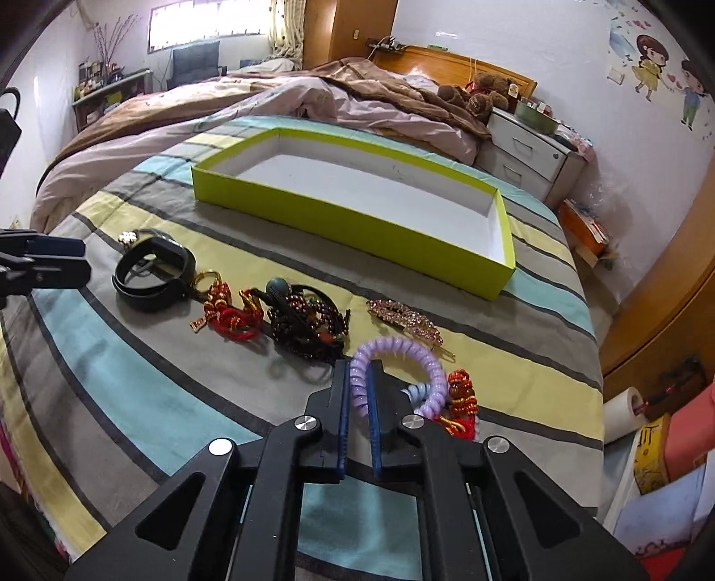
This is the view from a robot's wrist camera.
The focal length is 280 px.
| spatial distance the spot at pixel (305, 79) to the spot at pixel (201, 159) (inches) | 23.1 |
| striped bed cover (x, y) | (134, 402) |
